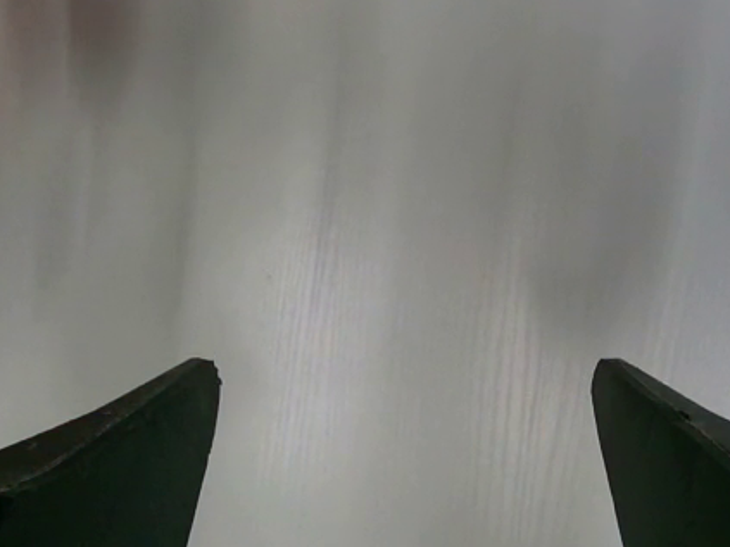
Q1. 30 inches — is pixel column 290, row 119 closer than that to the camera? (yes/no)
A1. Yes.

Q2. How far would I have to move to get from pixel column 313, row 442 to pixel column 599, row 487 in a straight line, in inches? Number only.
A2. 5.5

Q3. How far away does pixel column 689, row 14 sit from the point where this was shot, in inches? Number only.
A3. 9.9

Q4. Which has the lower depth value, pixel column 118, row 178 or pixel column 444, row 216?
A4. pixel column 444, row 216

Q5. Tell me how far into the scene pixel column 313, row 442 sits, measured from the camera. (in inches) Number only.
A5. 13.3

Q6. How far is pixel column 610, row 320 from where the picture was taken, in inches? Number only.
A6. 10.7

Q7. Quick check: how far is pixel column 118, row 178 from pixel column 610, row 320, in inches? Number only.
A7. 10.7

